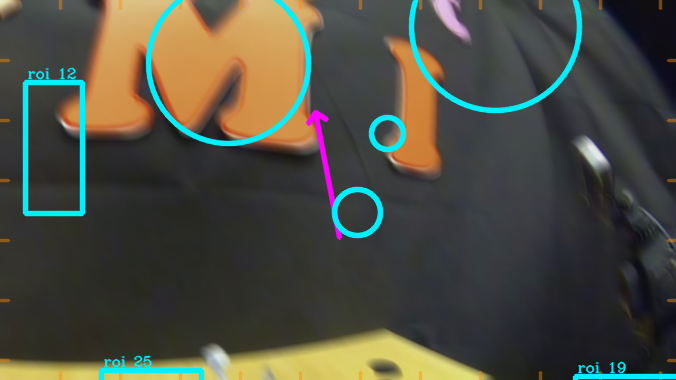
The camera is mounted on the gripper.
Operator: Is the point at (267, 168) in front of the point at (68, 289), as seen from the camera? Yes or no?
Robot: no
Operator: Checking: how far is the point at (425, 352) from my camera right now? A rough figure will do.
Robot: 55 cm
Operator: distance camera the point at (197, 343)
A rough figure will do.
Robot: 39 cm
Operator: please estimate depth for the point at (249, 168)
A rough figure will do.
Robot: 43 cm
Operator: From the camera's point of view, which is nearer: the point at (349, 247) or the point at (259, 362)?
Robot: the point at (259, 362)
